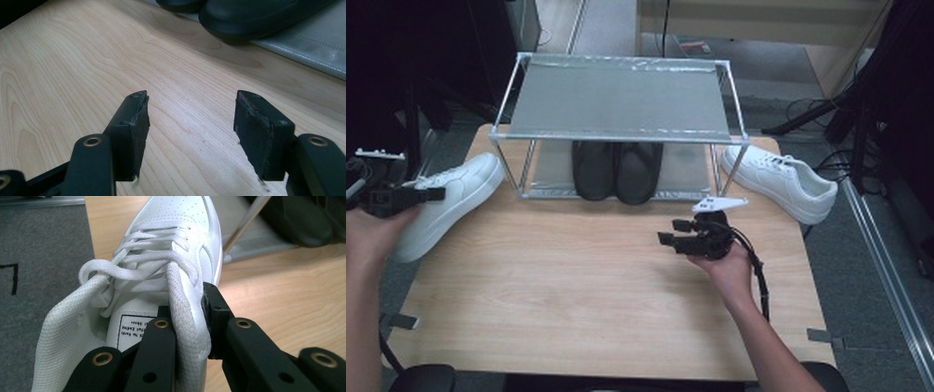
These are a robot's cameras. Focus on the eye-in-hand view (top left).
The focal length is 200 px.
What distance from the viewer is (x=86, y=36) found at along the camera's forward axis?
0.308m

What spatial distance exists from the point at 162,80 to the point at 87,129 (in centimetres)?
9.1

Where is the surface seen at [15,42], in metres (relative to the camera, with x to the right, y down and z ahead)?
(-0.285, -0.100, 0.362)

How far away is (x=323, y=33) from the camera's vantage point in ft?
0.608

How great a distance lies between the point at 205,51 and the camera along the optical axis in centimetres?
22.1

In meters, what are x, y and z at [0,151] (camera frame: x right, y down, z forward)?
(-0.187, 0.058, 0.220)

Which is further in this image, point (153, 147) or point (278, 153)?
point (153, 147)

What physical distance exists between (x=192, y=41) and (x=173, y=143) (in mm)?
127

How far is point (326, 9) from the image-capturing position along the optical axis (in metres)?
0.201

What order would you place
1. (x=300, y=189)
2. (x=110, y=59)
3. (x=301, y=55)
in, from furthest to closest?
(x=110, y=59), (x=301, y=55), (x=300, y=189)

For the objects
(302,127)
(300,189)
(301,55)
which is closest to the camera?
(300,189)

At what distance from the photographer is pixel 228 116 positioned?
0.170m

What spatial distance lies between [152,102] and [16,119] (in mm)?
175

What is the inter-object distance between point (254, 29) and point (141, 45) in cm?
13.9

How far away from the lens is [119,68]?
9.61 inches

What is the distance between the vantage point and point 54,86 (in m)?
0.259

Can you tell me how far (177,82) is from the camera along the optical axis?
207mm

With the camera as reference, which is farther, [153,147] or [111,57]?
[111,57]

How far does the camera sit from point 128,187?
0.159 metres

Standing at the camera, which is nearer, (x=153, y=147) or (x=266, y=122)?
(x=266, y=122)

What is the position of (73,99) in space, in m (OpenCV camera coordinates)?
(-0.116, 0.002, 0.235)

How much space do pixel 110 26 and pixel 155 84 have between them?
0.156m

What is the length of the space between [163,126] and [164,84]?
4.9 cm
